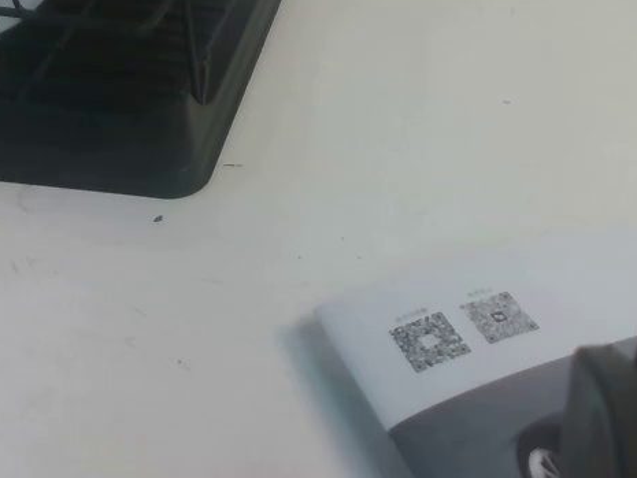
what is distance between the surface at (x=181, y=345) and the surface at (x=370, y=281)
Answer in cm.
7.7 cm
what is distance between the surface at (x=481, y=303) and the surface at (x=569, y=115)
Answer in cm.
16.7 cm
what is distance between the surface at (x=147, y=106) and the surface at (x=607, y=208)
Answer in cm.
19.9 cm
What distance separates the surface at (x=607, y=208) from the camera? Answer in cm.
35.6 cm
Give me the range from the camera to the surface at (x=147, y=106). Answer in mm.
341 mm
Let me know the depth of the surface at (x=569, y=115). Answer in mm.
412 mm
